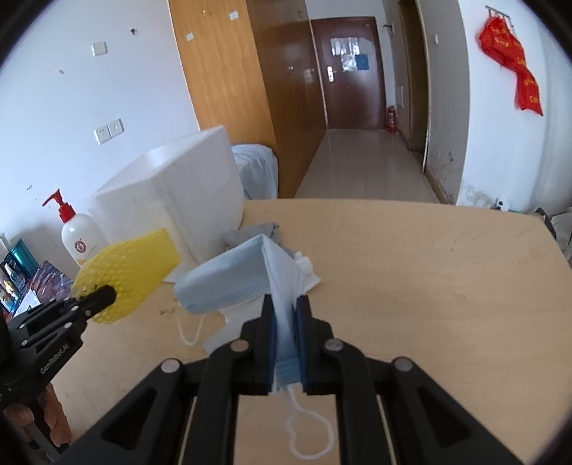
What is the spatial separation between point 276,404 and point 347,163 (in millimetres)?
2419

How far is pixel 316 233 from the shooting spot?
32.1 cm

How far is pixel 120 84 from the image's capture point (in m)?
0.79

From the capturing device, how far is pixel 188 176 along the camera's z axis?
0.748 ft

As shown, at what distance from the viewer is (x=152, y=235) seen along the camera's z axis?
183 mm

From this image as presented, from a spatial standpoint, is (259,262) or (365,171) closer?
(259,262)

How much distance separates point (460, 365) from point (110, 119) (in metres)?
1.45

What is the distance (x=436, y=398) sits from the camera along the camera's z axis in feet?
0.14

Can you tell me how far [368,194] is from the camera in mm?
1752

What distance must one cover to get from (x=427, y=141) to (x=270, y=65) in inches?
59.25

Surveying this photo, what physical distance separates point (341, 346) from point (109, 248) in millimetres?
204

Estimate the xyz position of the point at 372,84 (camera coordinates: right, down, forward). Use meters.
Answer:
(1.348, -2.336, 2.829)

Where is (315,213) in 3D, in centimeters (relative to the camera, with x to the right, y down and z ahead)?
(4.8, -3.1, 36.0)

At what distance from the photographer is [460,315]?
17.6 cm

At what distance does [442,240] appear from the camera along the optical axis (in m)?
0.26

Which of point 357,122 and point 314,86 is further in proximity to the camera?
point 357,122

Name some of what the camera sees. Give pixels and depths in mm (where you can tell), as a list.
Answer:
- light blue face mask [225, 280]: 145 mm
- grey cloth [251, 231]
- net [130, 272]

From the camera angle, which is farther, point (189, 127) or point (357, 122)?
point (357, 122)
